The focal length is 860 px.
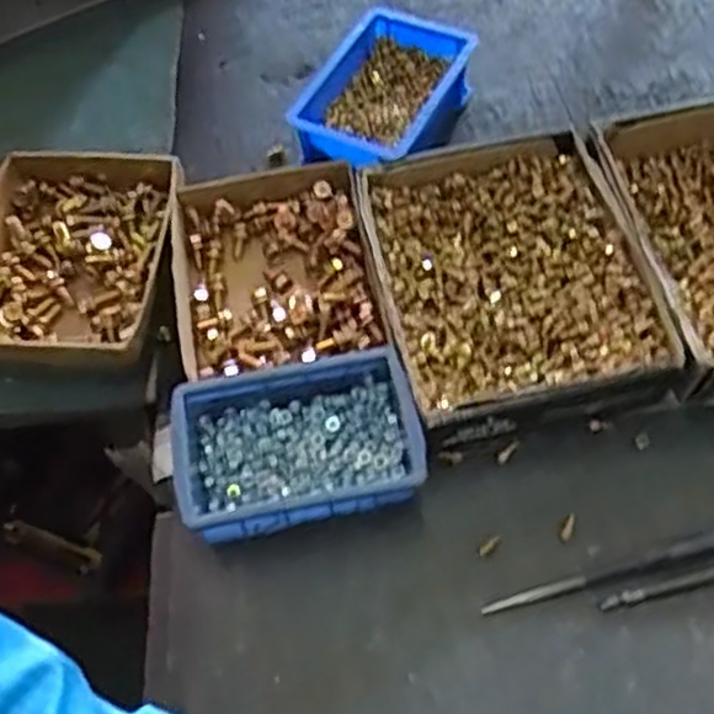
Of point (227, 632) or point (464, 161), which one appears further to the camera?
point (464, 161)

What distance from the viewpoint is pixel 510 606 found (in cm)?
51.6

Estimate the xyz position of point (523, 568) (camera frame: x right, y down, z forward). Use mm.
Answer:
(101, 127, 528)

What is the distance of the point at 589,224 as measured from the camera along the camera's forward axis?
1.994 ft

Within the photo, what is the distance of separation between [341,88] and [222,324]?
9.10 inches

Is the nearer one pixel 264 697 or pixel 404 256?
pixel 264 697

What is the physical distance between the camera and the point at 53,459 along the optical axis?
1087mm

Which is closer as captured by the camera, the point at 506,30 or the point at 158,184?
the point at 158,184

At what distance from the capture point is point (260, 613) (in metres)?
0.53

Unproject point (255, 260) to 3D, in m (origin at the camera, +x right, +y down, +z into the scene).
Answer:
(-0.075, -0.072, 0.636)

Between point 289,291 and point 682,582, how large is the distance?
0.32 metres

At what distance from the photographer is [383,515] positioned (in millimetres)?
547

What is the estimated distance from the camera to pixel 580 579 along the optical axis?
52.2cm

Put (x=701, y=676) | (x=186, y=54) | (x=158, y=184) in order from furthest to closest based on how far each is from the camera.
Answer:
1. (x=186, y=54)
2. (x=158, y=184)
3. (x=701, y=676)

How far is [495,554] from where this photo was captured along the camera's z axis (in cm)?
53.2

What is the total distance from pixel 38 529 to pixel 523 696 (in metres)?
0.76

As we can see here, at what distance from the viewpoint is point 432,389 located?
0.56 m

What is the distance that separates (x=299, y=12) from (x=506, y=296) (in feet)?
1.22

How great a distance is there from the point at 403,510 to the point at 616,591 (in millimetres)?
134

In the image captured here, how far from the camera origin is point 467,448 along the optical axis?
0.56 metres

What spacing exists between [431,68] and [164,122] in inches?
8.79

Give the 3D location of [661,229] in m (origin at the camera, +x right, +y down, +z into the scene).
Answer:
(0.223, -0.093, 0.629)

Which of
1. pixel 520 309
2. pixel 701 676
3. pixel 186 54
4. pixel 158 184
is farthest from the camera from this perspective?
pixel 186 54
